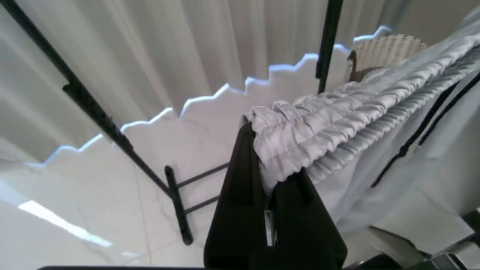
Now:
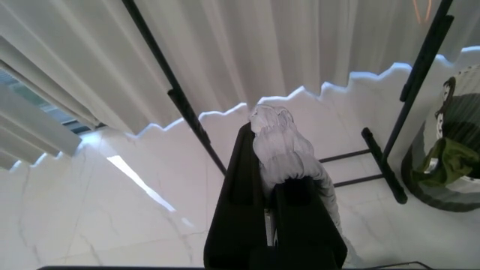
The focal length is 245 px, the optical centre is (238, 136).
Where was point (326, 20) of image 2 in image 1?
[238, 14]
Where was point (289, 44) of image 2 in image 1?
[207, 41]
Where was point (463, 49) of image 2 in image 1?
[355, 39]
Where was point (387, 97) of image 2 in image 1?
[304, 85]
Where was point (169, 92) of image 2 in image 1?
[64, 88]
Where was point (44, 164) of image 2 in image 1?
out of view
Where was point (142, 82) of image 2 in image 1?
[39, 97]
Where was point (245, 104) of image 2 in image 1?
[171, 109]
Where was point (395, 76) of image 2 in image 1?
[308, 66]
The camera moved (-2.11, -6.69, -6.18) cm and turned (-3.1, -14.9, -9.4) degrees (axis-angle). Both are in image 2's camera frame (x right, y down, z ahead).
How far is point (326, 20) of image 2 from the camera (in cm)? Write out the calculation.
In image 1: (238, 14)
Lens distortion: small
Without the rotation = (238, 14) rotated by (3.1, 14.9, 9.4) degrees = (327, -2)
Shift in y = -2 − 20 = -22 px
Pixels from centre = -2 − 136 = -138 px
Depth = (focal length × move down − pixels from centre × move ahead) ÷ shift = (245 × (-6.69) − (-138) × (-6.18)) ÷ (-22) = (-1639.05 − 852.84) ÷ (-22) = -2491.89 ÷ (-22) = 113.3 cm
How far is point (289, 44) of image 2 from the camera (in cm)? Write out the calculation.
In image 1: (207, 41)
Lens distortion: small
Without the rotation = (207, 41) rotated by (3.1, 14.9, 9.4) degrees = (289, 26)
Shift in y = 26 − 44 = -18 px
Pixels from centre = 26 − 136 = -110 px
Depth = (focal length × move down − pixels from centre × move ahead) ÷ shift = (245 × (-6.69) − (-110) × (-6.18)) ÷ (-18) = (-1639.05 − 679.8) ÷ (-18) = -2318.85 ÷ (-18) = 128.8 cm
